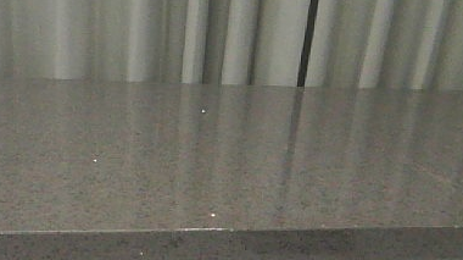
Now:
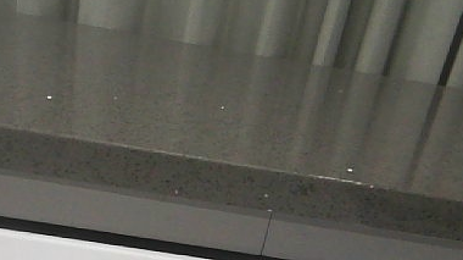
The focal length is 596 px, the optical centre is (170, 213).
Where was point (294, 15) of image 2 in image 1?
[157, 38]
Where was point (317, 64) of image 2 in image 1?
[186, 82]
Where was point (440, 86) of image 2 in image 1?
[299, 87]
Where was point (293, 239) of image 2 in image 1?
out of view
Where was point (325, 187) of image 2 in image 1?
[192, 237]
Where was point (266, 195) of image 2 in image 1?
[141, 253]
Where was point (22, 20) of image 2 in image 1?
out of view
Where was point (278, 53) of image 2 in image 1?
[149, 76]
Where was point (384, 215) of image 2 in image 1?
[247, 251]
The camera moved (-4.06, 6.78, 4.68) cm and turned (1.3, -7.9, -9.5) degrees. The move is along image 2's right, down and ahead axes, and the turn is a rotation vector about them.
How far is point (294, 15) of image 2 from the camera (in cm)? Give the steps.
Same point in image 1: (157, 38)
Lens distortion: small
With the camera's turn undone = (157, 38) rotated by (-1.3, 7.9, 9.5) degrees = (267, 58)
Disparity in y = 58 - 15 = 43 px
Pixels from centre = 58 - 213 = -155 px
Depth = (focal length * move down - pixels from centre * move ahead) / disparity = (596 * 6.78 - (-155) * 4.68) / 43 = (4040.88 - (-725.4)) / 43 = 4766.28 / 43 = 110.8 cm
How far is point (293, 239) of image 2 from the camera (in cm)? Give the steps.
Same point in image 1: out of view, so can't triangulate
Depth: about 55.1 cm
